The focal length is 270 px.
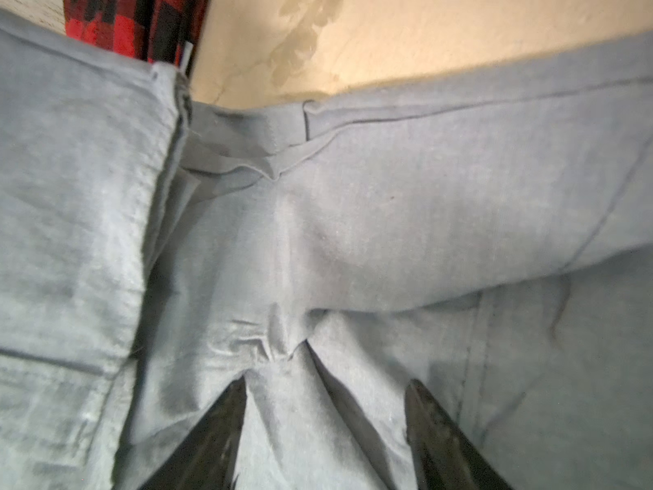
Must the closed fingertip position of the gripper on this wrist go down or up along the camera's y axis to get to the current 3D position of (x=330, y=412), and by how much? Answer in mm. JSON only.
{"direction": "down", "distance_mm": 24}

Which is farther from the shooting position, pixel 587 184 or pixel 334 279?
pixel 334 279

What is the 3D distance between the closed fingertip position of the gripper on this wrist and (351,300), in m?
0.041

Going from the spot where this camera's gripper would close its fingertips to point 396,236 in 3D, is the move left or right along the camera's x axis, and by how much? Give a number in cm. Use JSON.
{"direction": "right", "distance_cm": 3.0}

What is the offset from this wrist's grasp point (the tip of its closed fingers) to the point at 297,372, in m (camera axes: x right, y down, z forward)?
(-0.013, 0.011, 0.046)

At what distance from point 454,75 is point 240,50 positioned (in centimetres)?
15.1

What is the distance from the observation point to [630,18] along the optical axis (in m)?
0.081

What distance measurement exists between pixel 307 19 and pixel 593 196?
157 millimetres

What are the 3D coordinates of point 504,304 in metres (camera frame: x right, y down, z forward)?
(0.063, 0.020, 0.099)

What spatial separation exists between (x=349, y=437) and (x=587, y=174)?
5.00 inches

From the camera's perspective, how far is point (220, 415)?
0.245ft

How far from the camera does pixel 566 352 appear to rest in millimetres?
88

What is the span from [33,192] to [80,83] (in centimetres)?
3.8

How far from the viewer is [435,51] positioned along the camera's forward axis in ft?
0.368

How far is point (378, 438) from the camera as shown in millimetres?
118

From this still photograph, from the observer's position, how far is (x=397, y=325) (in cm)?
11.8

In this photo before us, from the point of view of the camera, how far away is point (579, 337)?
8.7 cm

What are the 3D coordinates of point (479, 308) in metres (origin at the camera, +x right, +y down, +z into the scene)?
(0.056, 0.022, 0.102)

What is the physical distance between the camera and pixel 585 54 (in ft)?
0.276

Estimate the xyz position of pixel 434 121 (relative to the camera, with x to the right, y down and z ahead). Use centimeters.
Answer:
(4.2, -4.6, 10.8)

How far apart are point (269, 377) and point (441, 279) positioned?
0.342 feet

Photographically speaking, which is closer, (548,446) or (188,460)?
(188,460)

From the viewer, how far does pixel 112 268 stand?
0.101m

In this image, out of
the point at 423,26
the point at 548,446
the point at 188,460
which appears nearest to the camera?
the point at 188,460

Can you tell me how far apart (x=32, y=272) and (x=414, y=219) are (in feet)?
0.446

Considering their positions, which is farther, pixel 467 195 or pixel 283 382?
pixel 283 382

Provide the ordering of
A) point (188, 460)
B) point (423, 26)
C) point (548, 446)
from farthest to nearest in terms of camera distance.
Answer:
1. point (423, 26)
2. point (548, 446)
3. point (188, 460)
